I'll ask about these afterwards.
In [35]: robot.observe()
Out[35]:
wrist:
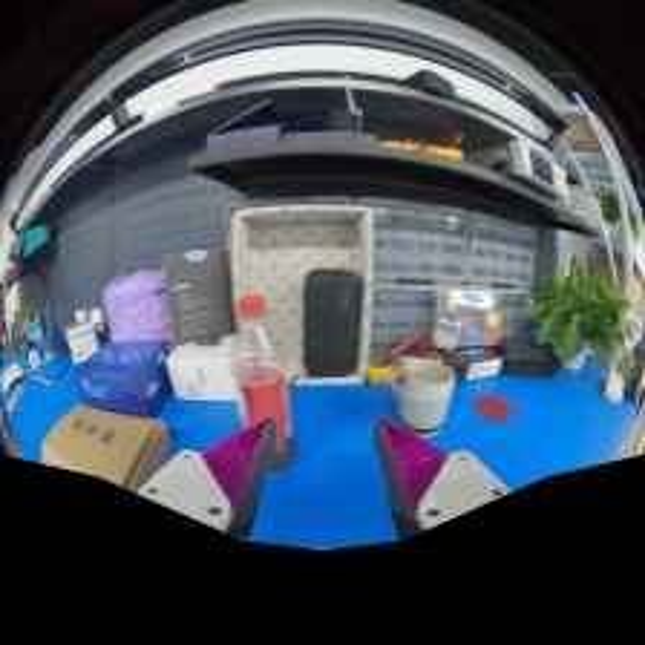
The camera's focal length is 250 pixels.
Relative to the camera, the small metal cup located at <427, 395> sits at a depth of 32.2 centimetres.
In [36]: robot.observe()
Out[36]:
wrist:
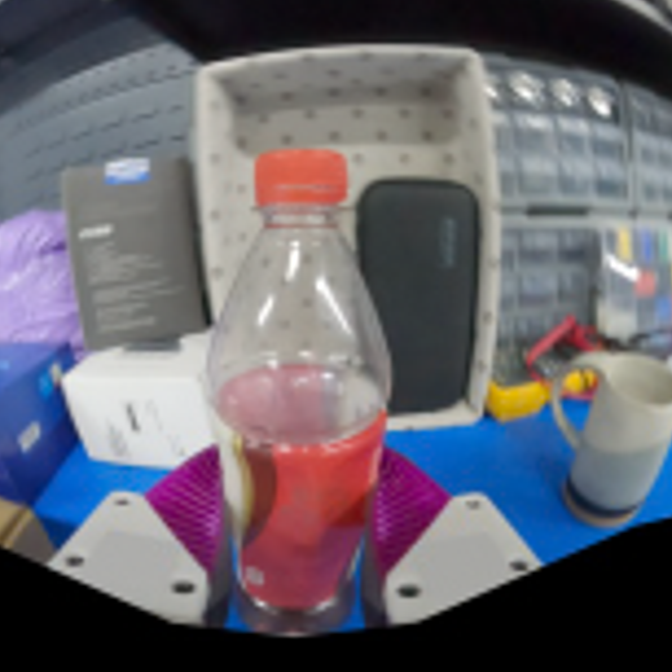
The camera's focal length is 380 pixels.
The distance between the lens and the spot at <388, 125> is 33.5 centimetres.
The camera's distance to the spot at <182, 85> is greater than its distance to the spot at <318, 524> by 35.8 centimetres.
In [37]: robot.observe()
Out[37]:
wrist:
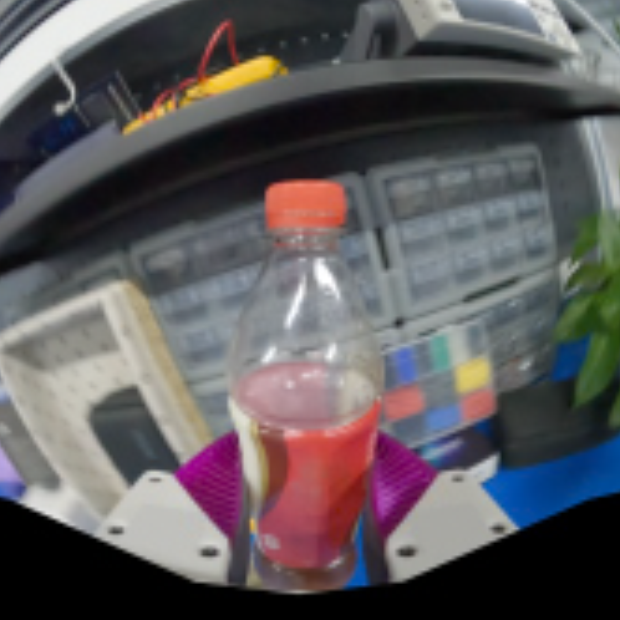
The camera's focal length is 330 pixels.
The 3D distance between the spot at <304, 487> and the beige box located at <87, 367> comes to 38.8 centimetres.
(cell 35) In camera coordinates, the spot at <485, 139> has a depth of 46.3 centimetres.
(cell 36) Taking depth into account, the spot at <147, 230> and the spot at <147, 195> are 3.6 centimetres apart.
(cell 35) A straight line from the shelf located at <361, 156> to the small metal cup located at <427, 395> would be 38.1 centimetres long.
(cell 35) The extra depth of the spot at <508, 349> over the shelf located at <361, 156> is 13.1 centimetres.
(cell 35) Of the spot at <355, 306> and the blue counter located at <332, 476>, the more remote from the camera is the spot at <355, 306>.
